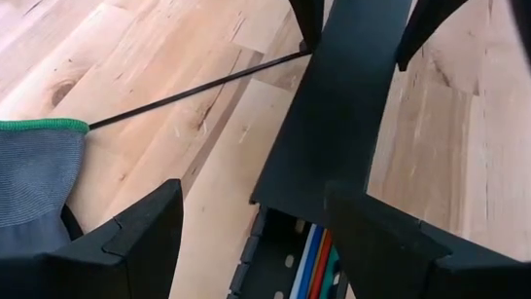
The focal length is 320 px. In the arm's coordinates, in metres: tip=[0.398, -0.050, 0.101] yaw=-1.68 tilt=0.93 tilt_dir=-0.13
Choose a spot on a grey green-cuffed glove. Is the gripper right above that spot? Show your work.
Grey green-cuffed glove: at (18, 157)
Spot straight below the gripper: (242, 261)
Offset right in the picture ≈ -0.145 m
Offset up in the picture ≈ 0.059 m
Picture right, in the arm's axes = (cos(yaw), sin(yaw)) = (cos(-1.68), sin(-1.68)) = (-0.109, -0.994)
Picture up, in the arm's axes = (-sin(yaw), cos(yaw)) = (0.994, -0.109)
Move = offset right · picture right + offset up · picture up = -0.145 · (-0.109, -0.994) + 0.059 · (0.994, -0.109) = (0.074, 0.138) m
Target = tip + move = (0.398, -0.050) + (0.074, 0.138) = (0.472, 0.088) m
Length of the move = √(0.074² + 0.138²) = 0.157 m
Lined up (within 0.02 m)? 0.157 ≥ 0.02, so no
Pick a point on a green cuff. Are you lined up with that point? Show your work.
Green cuff: at (47, 124)
Spot straight below the gripper: (242, 261)
Offset right in the picture ≈ -0.132 m
Offset up in the picture ≈ 0.082 m
Picture right, in the arm's axes = (cos(yaw), sin(yaw)) = (cos(-1.68), sin(-1.68)) = (-0.109, -0.994)
Picture up, in the arm's axes = (-sin(yaw), cos(yaw)) = (0.994, -0.109)
Move = offset right · picture right + offset up · picture up = -0.132 · (-0.109, -0.994) + 0.082 · (0.994, -0.109) = (0.096, 0.122) m
Target = tip + move = (0.398, -0.050) + (0.096, 0.122) = (0.494, 0.072) m
Length of the move = √(0.096² + 0.122²) = 0.155 m
Lined up (within 0.02 m)? 0.155 ≥ 0.02, so no
